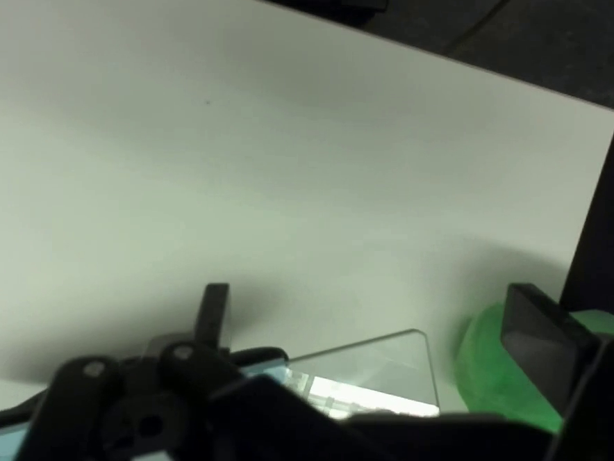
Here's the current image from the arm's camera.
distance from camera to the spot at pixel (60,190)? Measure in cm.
21.1 cm
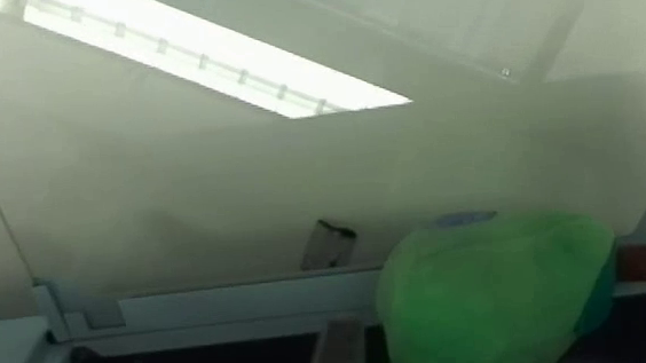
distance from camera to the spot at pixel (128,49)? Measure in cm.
32.7 cm
